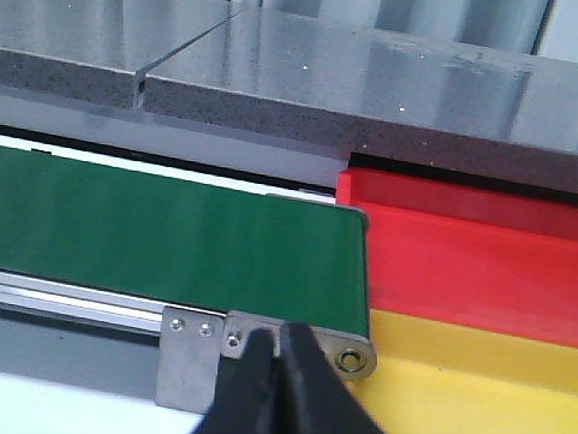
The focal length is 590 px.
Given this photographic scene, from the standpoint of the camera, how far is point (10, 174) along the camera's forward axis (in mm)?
407

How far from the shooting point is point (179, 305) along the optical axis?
31.0cm

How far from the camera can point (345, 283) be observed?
1.163 feet

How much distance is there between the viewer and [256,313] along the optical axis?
0.315m

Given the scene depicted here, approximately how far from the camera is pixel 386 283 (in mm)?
490

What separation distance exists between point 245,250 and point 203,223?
1.65 inches

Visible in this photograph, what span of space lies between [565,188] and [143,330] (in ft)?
1.468

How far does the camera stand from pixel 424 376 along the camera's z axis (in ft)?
1.289

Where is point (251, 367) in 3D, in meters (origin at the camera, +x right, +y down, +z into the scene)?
(-0.006, 0.024, 0.095)

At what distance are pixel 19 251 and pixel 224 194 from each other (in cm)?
15.2

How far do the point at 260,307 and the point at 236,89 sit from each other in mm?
327

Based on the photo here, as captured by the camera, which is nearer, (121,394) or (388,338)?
(121,394)

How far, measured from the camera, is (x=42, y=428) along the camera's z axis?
1.023ft

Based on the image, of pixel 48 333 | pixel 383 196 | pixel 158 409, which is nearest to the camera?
pixel 158 409

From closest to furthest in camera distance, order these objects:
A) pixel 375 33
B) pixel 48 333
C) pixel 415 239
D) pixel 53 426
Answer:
pixel 53 426 → pixel 48 333 → pixel 415 239 → pixel 375 33

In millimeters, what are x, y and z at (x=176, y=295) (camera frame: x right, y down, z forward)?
(-61, 42, 317)

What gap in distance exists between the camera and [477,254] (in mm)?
560

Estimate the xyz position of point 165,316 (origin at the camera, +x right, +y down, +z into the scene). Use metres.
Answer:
(-0.065, 0.053, 0.312)

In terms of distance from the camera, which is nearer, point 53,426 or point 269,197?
point 53,426

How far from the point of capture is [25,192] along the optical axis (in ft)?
1.273

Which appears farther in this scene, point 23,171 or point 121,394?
point 23,171

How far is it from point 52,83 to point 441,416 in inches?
18.82

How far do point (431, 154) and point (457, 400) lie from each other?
0.903ft
